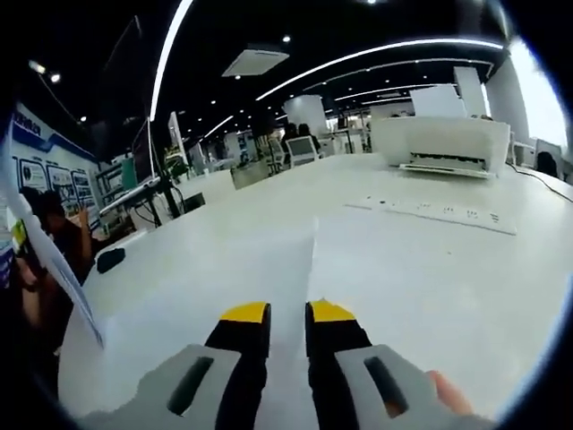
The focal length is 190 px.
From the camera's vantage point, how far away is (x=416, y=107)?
0.513 metres

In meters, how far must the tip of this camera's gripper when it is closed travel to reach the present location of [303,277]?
0.050

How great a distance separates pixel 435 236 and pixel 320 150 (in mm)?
3095

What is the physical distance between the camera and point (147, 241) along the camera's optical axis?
1.309ft

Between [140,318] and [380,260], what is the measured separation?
0.279 m

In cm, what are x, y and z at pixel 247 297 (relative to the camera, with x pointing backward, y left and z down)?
(-16.7, 3.8, 7.7)

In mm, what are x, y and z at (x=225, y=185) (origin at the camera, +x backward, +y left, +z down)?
(-1938, 664, -339)

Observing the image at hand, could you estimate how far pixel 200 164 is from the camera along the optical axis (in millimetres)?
3286

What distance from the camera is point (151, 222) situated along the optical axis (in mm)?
1396

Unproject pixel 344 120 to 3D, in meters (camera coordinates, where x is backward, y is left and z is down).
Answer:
(-2.885, -1.002, -1.695)

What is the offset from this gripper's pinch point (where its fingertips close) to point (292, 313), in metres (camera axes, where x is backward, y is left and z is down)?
(-0.012, 0.007, 0.023)

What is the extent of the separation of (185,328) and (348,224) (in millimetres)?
234

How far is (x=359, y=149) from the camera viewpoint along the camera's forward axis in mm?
3641

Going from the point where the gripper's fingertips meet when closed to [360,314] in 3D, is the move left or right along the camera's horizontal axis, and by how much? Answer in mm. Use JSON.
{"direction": "right", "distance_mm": 44}

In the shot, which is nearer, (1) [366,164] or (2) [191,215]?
(2) [191,215]

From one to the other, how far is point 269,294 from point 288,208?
0.220 metres

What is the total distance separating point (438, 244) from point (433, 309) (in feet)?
0.296

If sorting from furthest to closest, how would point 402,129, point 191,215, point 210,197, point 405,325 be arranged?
1. point 210,197
2. point 191,215
3. point 402,129
4. point 405,325

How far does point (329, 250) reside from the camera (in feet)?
0.683

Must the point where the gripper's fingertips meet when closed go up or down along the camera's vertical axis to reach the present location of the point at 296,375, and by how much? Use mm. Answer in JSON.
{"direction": "down", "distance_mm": 44}

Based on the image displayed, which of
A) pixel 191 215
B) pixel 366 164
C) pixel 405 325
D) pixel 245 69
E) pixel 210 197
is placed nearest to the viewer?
pixel 405 325

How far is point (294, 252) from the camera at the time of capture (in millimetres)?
223

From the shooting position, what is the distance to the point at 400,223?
0.709 feet

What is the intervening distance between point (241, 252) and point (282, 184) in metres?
0.345

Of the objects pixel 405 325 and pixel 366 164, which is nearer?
pixel 405 325

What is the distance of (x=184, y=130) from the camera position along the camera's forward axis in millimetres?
4530

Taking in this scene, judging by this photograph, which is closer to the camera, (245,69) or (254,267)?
(254,267)
